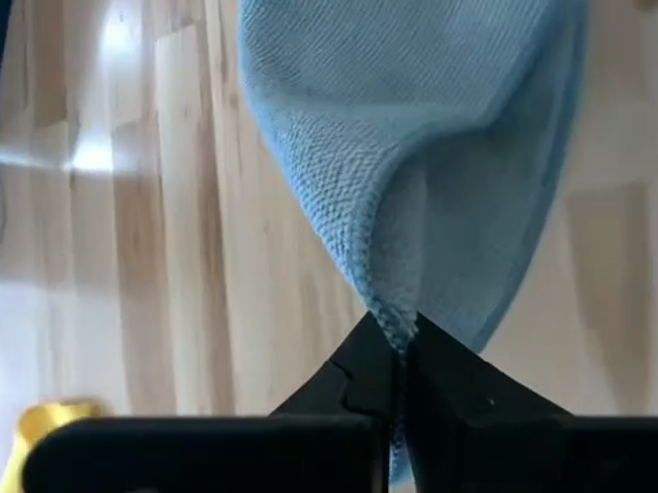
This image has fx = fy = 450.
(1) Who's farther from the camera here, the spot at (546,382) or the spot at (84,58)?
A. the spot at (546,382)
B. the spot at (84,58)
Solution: B
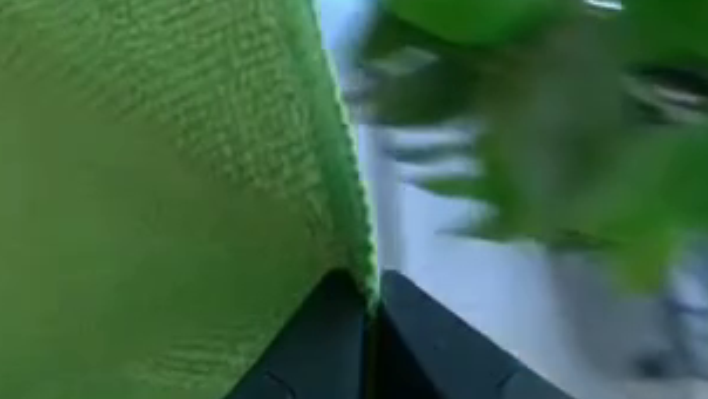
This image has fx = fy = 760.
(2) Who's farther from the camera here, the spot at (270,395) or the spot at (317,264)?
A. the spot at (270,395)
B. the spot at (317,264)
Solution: B
